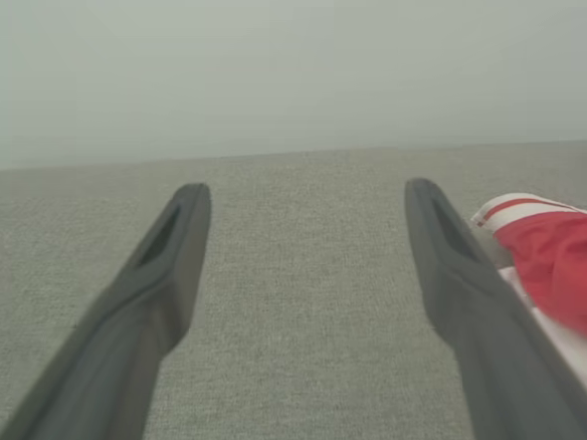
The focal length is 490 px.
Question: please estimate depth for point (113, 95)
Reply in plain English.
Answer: From the lens, point (113, 95) is about 0.623 m away.

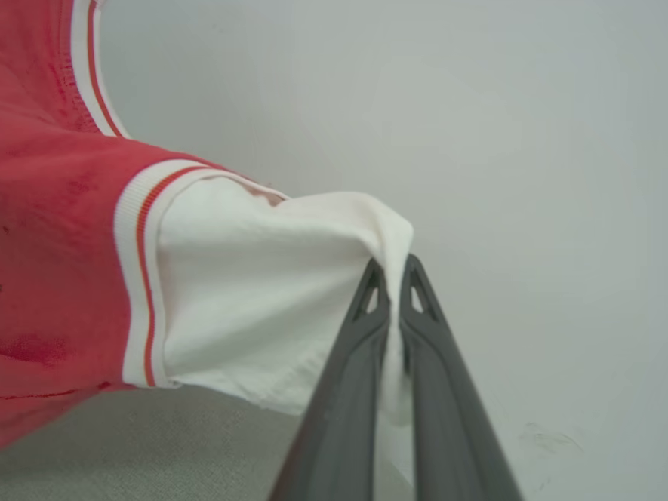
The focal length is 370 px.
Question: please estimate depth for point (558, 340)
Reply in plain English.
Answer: From the lens, point (558, 340) is about 0.458 m away.

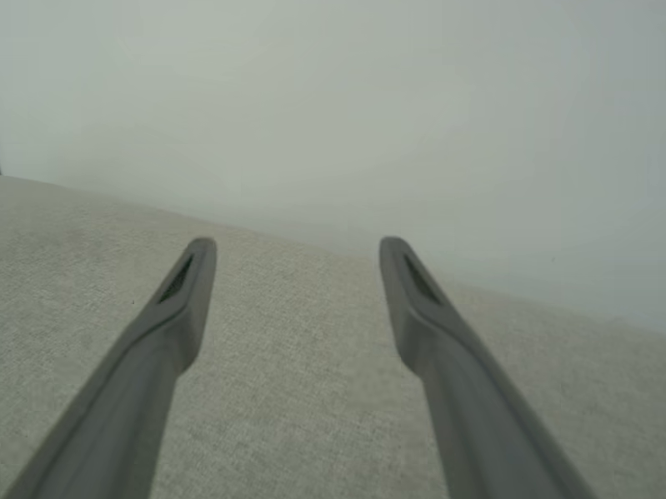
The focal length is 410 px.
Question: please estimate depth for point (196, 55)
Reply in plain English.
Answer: From the lens, point (196, 55) is about 0.513 m away.

